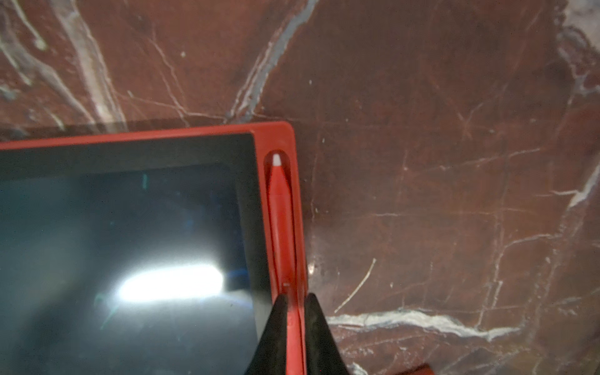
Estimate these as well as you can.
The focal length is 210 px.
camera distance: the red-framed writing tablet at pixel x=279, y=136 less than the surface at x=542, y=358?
Yes
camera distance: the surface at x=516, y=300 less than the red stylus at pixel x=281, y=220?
No
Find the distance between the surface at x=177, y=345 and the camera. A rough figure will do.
Roughly 10cm
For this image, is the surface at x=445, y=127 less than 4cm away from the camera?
No
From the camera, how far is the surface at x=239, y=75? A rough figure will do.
Roughly 8cm
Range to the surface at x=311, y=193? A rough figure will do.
Roughly 9cm
